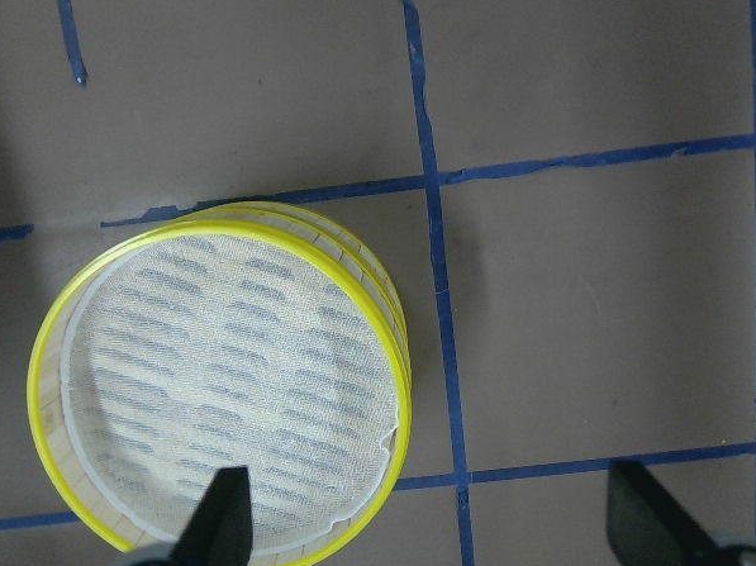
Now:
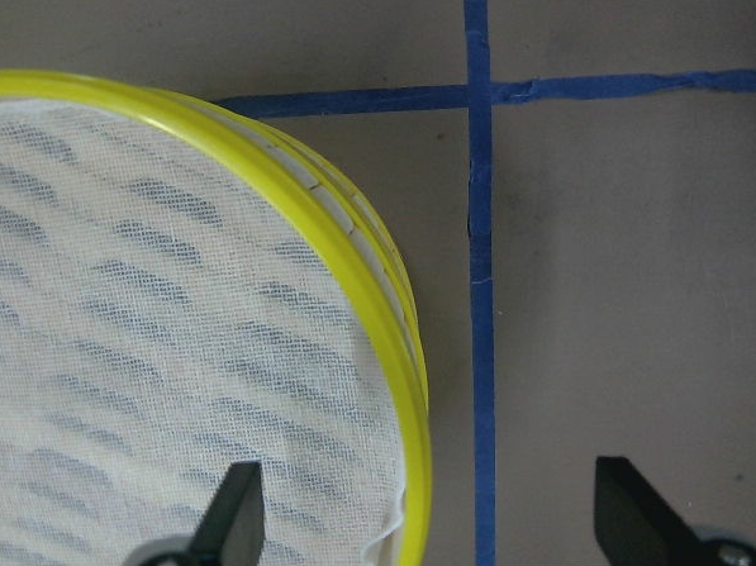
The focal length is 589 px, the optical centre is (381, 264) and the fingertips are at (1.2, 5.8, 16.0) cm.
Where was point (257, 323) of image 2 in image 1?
[316, 328]
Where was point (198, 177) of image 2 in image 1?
[281, 256]
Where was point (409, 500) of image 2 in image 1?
[401, 413]
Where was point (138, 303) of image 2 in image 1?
[253, 322]
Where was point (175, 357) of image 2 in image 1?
[274, 349]
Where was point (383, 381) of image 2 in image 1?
[384, 354]
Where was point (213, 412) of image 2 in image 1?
[295, 377]
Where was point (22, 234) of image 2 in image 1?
[189, 292]
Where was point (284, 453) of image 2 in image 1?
[334, 396]
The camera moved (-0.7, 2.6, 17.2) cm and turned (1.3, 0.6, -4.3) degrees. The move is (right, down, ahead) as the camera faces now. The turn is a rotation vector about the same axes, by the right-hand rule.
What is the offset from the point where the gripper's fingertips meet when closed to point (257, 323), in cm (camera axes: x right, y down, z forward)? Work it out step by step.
In image 1: (316, 328)
Lens distortion: small
Without the rotation = (316, 328) rotated by (-1.3, -0.6, 4.3) degrees = (304, 336)
Parallax in x = 304 - 257 = 47 px
Pixels from centre = 304 - 381 = -77 px
Depth = (focal length * move right - pixels from centre * move ahead) / parallax = (589 * (-0.7) - (-77) * 17.2) / 47 = (-412.3 - (-1324.4)) / 47 = 912.1 / 47 = 19.4 cm
Right of the camera = (x - centre x) * depth / focal length = (257 - 381) * 19.4 / 589 = -4.1 cm
Down from the camera = (y - centre y) * depth / focal length = (323 - 264) * 19.4 / 589 = 1.9 cm
From the fingertips = (right, down, depth) - fingertips = (-4.1, 1.9, 19.4) - (1.2, 5.8, 16.0) = (-5.3, -3.9, 3.4) cm
Between the fingers? no
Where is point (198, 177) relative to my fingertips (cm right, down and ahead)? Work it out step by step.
In image 1: (281, 256)
Lens distortion: small
Without the rotation = (281, 256) rotated by (-1.3, -0.6, 4.3) degrees = (275, 262)
Parallax in y = 262 - 177 = 85 px
Pixels from centre = 262 - 264 = -2 px
Depth = (focal length * move down - pixels from centre * move ahead) / parallax = (589 * 2.6 - (-2) * 17.2) / 85 = (1531.4 - (-34.4)) / 85 = 1565.8 / 85 = 18.4 cm
Right of the camera = (x - centre x) * depth / focal length = (198 - 381) * 18.4 / 589 = -5.7 cm
Down from the camera = (y - centre y) * depth / focal length = (177 - 264) * 18.4 / 589 = -2.7 cm
From the fingertips = (right, down, depth) - fingertips = (-5.7, -2.7, 18.4) - (1.2, 5.8, 16.0) = (-6.9, -8.5, 2.4) cm
Between the fingers? no
